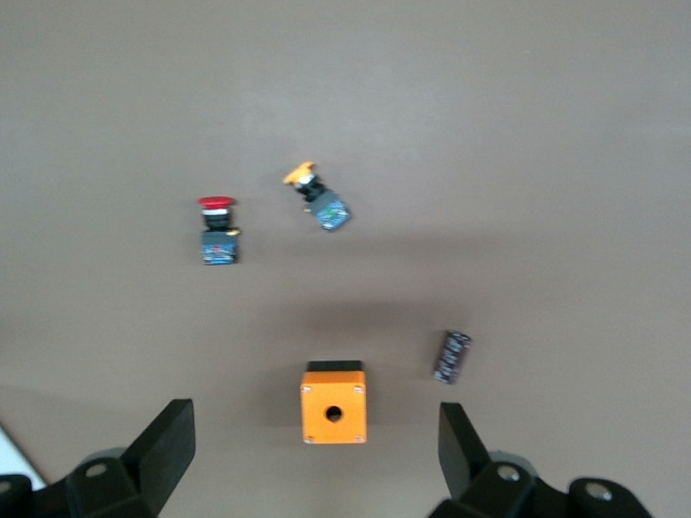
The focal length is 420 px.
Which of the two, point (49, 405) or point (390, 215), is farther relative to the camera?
point (49, 405)

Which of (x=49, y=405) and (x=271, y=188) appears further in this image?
(x=49, y=405)

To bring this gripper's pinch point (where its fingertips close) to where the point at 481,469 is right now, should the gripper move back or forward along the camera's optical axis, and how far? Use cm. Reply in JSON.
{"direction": "back", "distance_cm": 5.2}

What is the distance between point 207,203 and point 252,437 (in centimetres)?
32.2

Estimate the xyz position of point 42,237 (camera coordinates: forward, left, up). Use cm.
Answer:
(51.4, 38.0, 2.8)

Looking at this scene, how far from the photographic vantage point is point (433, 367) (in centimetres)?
54.3

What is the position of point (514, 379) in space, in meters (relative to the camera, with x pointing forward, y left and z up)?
(0.545, -0.218, -0.156)

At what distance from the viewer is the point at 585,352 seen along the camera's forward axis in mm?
535

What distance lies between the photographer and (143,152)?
49.1 centimetres

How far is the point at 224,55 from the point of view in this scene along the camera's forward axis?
1.536 ft

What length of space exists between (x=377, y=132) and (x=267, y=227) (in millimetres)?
172

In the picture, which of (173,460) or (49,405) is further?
(49,405)

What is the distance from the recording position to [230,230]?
0.50 metres

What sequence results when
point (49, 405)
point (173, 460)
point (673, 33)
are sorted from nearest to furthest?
point (173, 460)
point (673, 33)
point (49, 405)

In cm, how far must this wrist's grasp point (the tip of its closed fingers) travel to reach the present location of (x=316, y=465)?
47.0

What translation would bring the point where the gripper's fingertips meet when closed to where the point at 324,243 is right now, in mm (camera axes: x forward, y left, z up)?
(347, 18, 81)

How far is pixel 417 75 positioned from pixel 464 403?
41.5cm

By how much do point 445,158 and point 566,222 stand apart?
16.8 centimetres

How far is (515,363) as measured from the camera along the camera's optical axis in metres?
0.54

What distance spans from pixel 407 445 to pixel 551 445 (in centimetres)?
19.6

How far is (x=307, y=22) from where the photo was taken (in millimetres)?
460

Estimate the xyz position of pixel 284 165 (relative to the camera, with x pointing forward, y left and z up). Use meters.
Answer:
(0.492, 0.075, 0.112)

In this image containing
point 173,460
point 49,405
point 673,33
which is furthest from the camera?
point 49,405

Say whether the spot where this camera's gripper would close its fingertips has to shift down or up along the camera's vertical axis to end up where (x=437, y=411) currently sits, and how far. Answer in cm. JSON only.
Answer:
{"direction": "down", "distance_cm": 14.2}

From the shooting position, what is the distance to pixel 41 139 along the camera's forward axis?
1.608 ft

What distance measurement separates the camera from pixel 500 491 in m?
0.10

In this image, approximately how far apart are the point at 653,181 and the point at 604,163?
0.213ft
